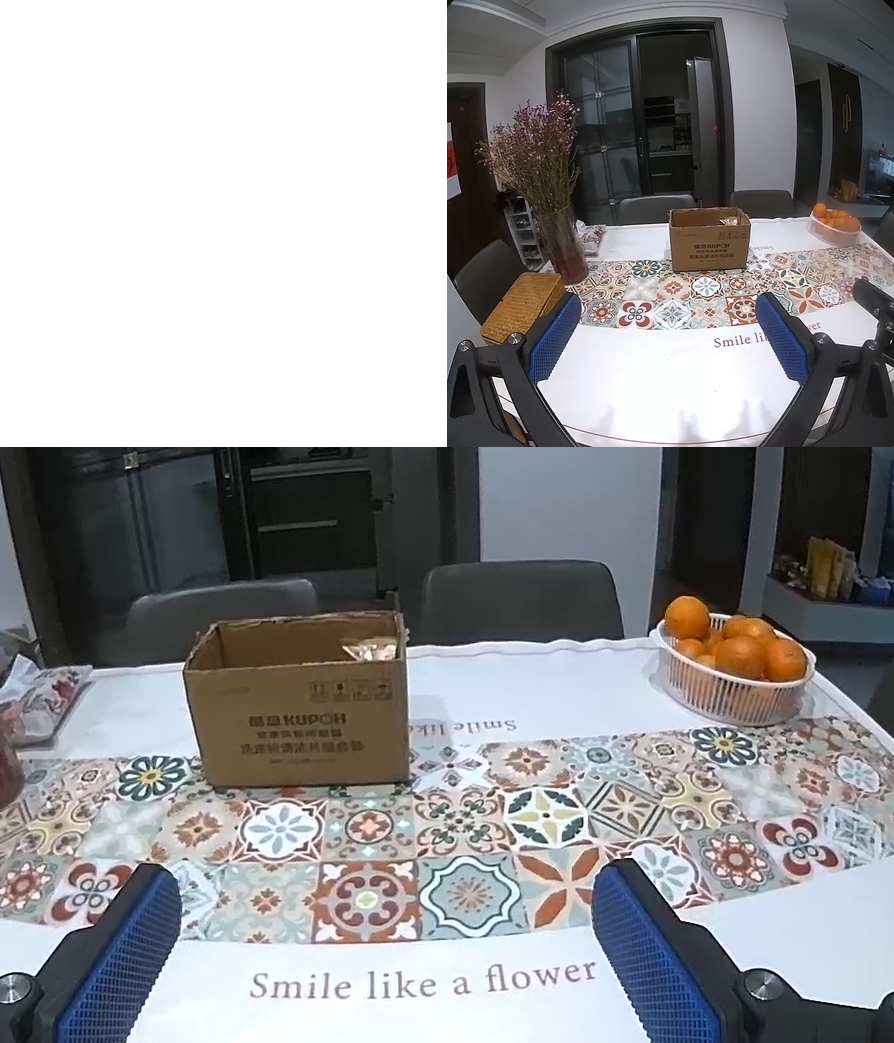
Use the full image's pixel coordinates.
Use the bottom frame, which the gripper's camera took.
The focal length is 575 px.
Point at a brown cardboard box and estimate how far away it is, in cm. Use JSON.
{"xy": [302, 707], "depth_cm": 58.4}
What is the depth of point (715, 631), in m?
0.806
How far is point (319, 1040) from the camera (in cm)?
37.0
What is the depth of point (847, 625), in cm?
210.3
